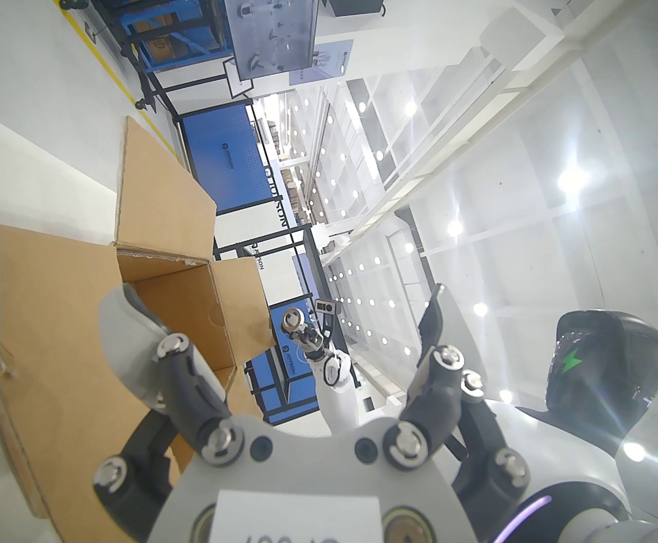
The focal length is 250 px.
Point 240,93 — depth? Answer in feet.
9.3
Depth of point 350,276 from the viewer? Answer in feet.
23.1
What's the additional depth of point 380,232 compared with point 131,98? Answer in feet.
14.6
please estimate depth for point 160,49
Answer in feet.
7.7
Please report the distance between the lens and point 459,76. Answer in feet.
13.0
